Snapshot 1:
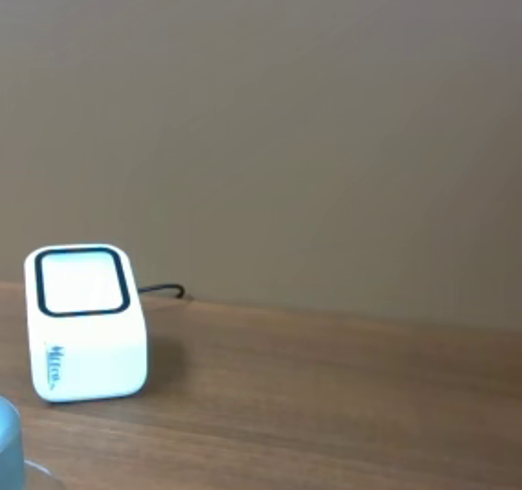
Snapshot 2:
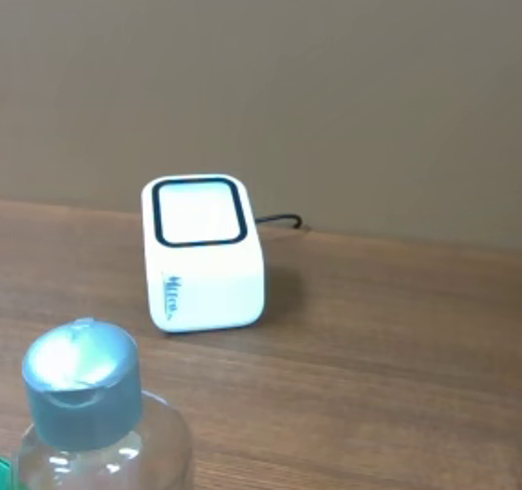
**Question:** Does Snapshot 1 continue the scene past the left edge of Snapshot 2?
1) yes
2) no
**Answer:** 2

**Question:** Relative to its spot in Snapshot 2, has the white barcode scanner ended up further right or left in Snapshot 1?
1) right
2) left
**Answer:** 2

